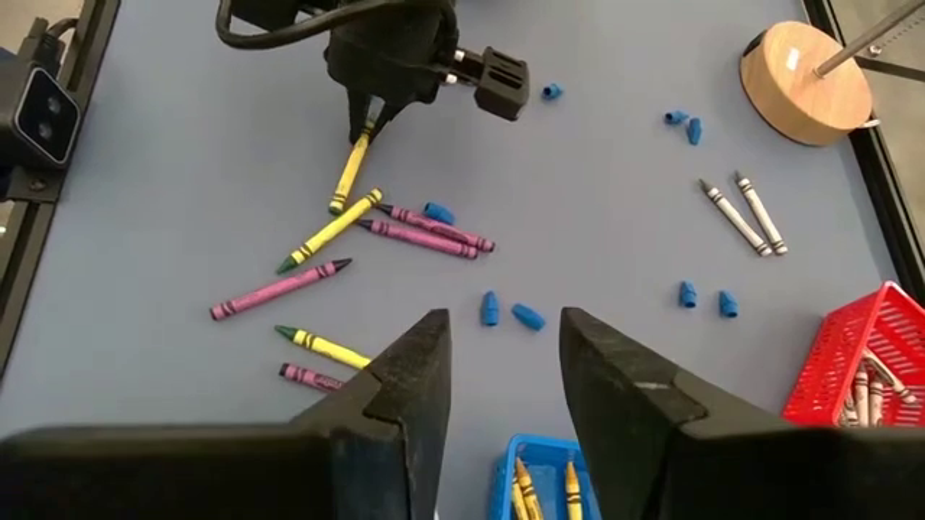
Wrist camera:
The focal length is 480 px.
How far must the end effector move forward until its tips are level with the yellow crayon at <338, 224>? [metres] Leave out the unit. 0.216
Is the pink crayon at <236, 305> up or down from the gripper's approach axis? down
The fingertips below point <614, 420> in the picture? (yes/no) no
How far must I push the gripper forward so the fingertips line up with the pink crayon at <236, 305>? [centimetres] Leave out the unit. 16.7
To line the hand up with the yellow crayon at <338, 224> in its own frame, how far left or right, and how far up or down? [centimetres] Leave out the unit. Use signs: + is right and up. (-9.5, -3.8)
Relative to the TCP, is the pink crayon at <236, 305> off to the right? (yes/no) no
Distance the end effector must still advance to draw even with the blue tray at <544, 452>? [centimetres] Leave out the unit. 12.7
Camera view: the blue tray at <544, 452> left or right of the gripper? right
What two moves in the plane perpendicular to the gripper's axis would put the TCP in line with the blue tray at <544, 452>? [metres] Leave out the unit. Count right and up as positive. (0.038, -0.153)
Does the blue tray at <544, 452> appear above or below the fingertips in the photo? below
